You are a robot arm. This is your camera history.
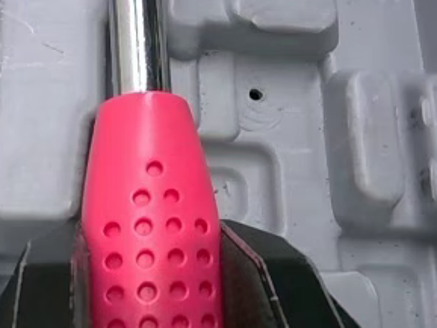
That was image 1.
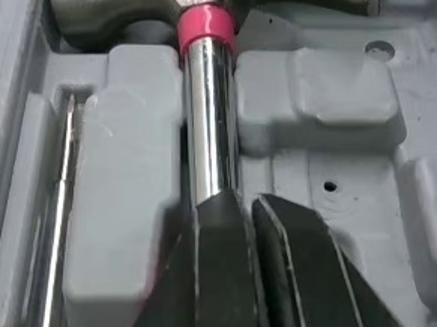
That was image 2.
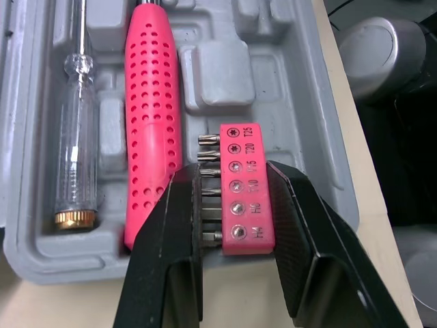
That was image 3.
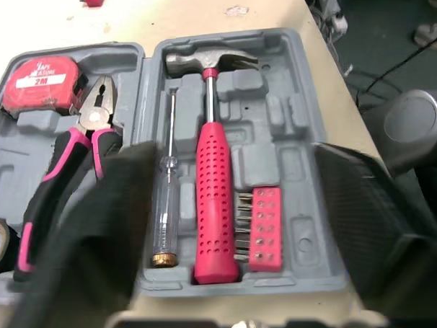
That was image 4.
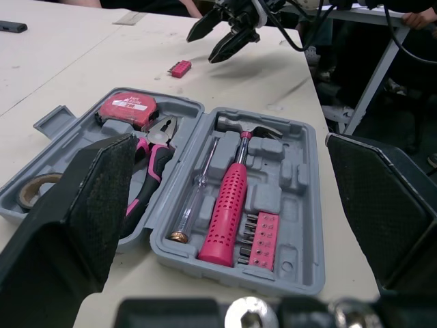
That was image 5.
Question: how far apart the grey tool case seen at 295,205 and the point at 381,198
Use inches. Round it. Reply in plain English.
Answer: Just about 7 inches.

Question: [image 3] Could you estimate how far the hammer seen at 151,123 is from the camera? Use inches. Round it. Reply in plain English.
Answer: Close to 4 inches.

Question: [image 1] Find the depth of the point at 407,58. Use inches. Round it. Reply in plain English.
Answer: 5 inches from the camera.

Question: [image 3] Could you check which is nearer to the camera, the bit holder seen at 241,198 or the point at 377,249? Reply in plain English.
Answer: The closer one is the bit holder seen at 241,198.

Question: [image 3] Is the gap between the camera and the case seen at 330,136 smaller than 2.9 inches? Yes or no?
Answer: No

